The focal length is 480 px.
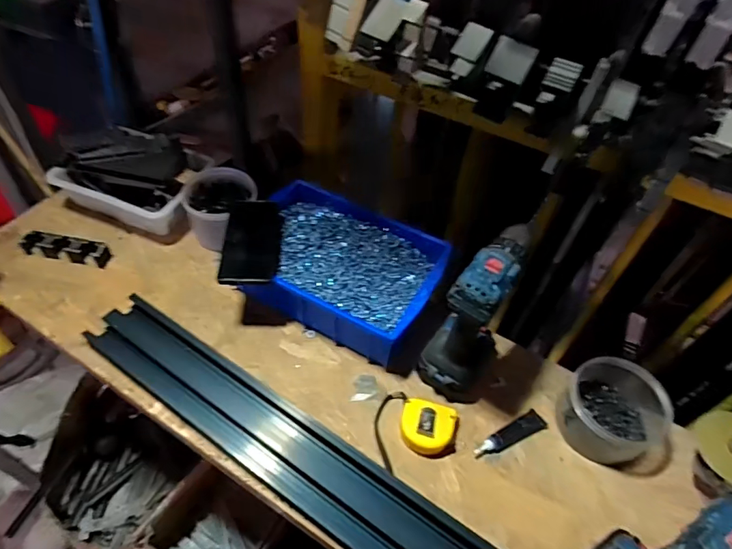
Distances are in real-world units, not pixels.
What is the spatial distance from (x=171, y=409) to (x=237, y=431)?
94 millimetres

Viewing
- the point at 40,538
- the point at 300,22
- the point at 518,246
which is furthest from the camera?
the point at 40,538

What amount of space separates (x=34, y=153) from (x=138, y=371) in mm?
512

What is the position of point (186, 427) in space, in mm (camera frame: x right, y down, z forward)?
(-230, 196, 610)

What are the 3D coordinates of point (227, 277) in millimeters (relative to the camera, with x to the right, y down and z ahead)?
(-187, 4, 647)

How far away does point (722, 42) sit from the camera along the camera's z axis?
2.095 feet

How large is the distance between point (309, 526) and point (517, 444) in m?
0.282

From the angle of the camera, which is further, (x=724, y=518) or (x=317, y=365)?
(x=317, y=365)

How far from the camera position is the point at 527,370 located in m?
0.702

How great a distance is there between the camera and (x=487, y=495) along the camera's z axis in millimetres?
590

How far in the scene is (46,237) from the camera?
75.1cm

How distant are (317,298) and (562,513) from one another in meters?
0.397

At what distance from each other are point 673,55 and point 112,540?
132.7 cm

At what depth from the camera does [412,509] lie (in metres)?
0.569

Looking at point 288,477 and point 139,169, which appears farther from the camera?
point 139,169

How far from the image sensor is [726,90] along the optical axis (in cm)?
73.6

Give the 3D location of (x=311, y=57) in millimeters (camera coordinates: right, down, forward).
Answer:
(-91, -358, 795)

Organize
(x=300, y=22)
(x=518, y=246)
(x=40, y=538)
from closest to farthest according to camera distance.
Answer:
(x=518, y=246) → (x=300, y=22) → (x=40, y=538)

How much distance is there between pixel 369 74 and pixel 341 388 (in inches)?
19.47

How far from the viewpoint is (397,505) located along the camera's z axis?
573 millimetres

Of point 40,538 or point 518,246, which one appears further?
point 40,538

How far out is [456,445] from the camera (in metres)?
0.630

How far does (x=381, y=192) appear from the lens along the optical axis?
0.986 metres
